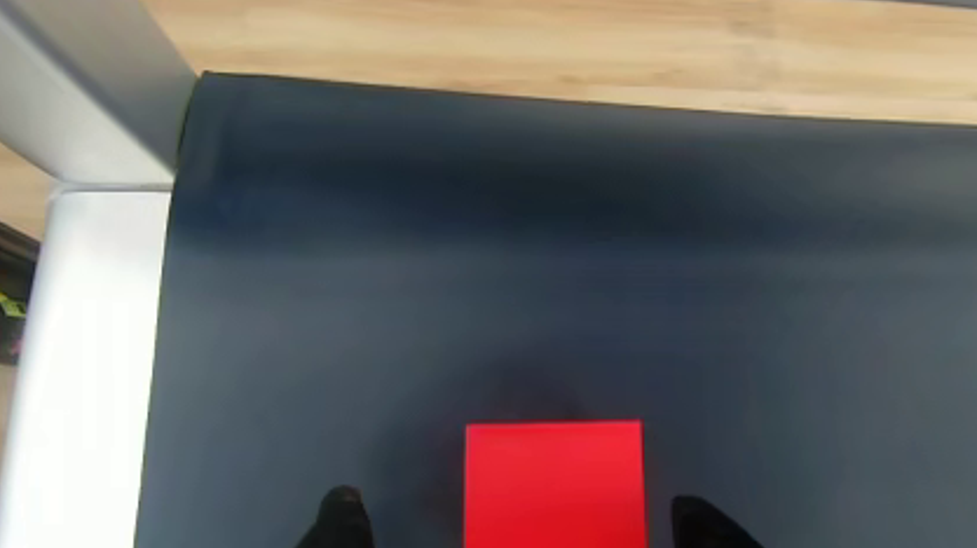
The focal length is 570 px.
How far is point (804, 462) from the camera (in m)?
0.134
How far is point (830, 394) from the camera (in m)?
0.139
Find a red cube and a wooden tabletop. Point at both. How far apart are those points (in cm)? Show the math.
Red cube: at (554, 514), depth: about 9.4 cm
Wooden tabletop: at (776, 40), depth: about 109.8 cm
Difference in the image plane: about 70.9 cm
Depth difference = 109.8 - 9.4 = 100.4 cm
Distance = sqrt(difference in the image plane^2 + depth difference^2) = sqrt(70.9^2 + 100.4^2) = 122.9 cm
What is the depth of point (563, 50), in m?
1.032
